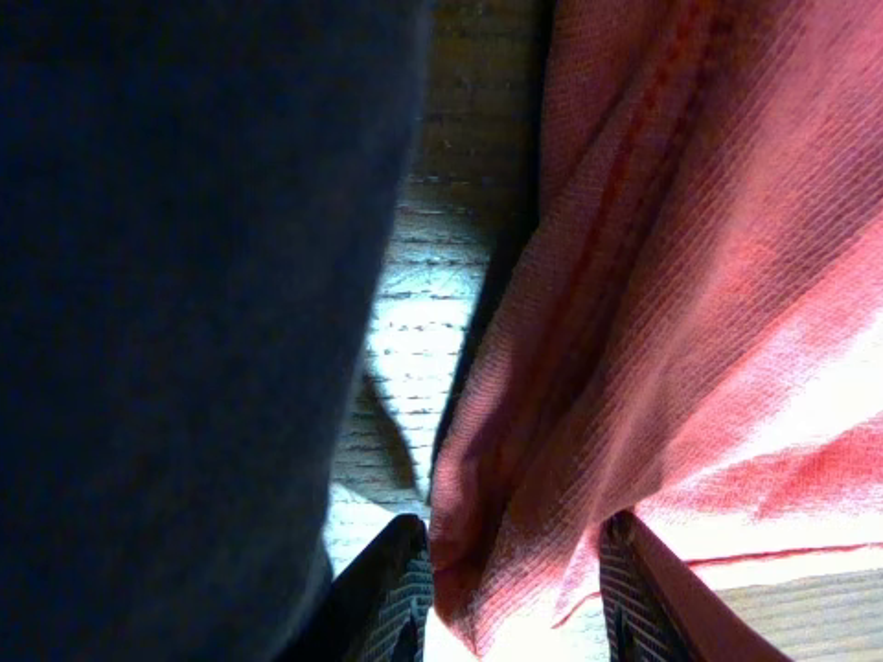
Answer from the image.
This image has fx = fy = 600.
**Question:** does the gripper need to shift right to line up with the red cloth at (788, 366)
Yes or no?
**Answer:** Yes.

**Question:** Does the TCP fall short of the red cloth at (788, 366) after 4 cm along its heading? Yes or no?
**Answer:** No.

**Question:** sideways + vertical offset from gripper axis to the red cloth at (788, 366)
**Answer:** Right 4.6 cm, then up 2.3 cm.

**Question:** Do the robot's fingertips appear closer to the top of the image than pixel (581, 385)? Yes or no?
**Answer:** No.

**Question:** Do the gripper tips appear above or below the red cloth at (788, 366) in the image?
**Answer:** Below.

